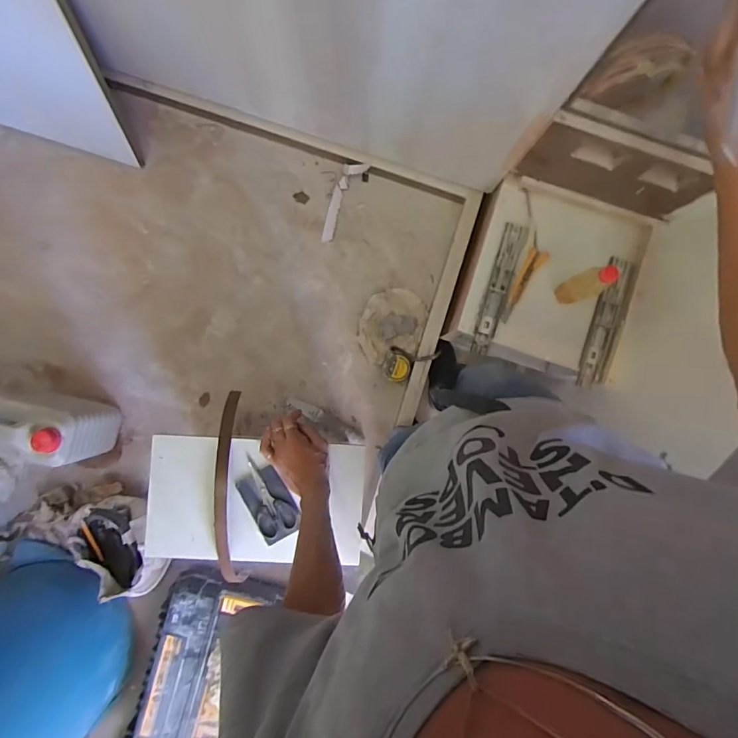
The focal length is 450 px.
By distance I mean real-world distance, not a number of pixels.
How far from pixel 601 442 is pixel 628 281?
63.8 centimetres

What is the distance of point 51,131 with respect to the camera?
107.0cm

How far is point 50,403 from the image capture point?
3.549ft

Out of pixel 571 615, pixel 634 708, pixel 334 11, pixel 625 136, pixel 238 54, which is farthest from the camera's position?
pixel 238 54

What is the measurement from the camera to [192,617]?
3.218 ft

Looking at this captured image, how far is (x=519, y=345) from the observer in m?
0.971

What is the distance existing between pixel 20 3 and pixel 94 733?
5.568ft

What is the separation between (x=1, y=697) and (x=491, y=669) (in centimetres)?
103.4

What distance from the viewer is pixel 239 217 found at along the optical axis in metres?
1.074

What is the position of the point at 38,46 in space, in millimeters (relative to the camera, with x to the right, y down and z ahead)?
(-747, -728, 1021)

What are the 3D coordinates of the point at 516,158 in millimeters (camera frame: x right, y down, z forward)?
(283, -405, 870)

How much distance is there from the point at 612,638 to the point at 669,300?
92.8 centimetres

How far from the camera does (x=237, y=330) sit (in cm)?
107.0

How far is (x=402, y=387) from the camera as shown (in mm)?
1078

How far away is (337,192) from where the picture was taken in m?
1.081

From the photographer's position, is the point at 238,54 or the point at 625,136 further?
the point at 238,54

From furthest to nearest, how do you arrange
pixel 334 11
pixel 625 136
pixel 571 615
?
pixel 625 136 > pixel 334 11 > pixel 571 615

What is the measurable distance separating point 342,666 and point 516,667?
0.426 ft

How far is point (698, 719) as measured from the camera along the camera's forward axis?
15.4 cm

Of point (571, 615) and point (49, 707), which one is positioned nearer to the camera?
point (571, 615)

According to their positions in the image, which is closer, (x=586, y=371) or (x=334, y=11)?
(x=334, y=11)

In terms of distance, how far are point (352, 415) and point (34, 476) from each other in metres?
0.795

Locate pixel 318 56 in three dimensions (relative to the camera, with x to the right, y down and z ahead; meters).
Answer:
(-0.088, -0.540, 0.780)
